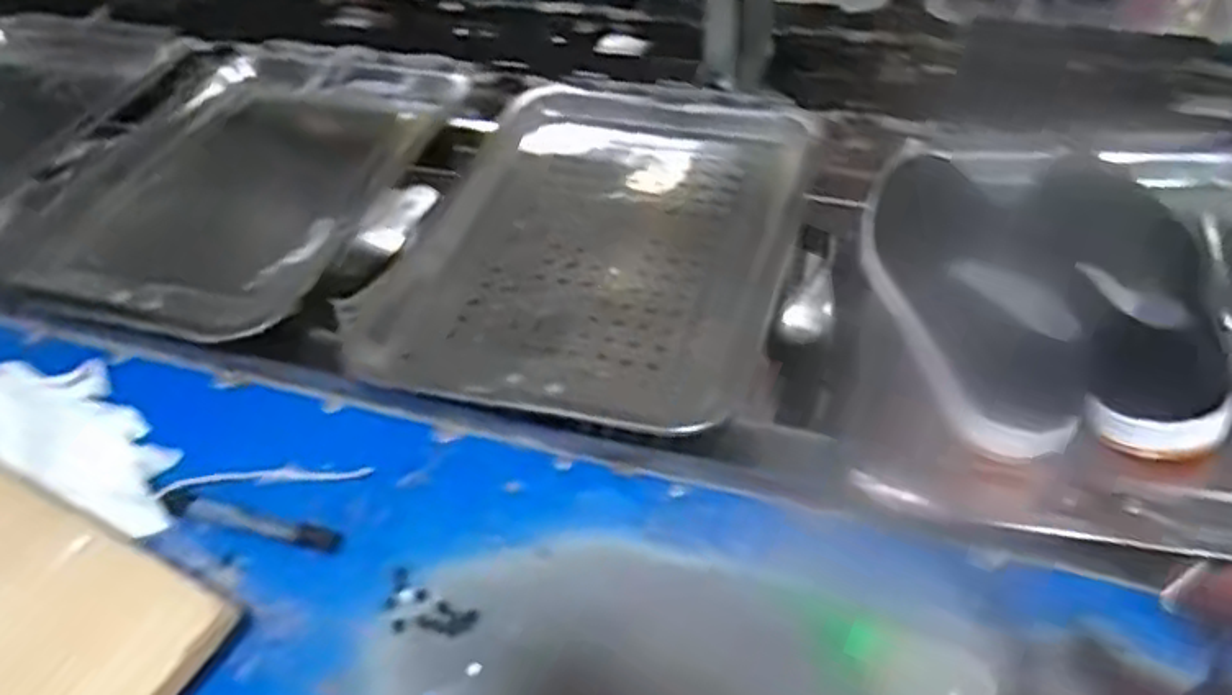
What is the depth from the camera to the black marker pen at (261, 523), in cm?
56.2
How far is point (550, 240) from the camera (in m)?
0.67
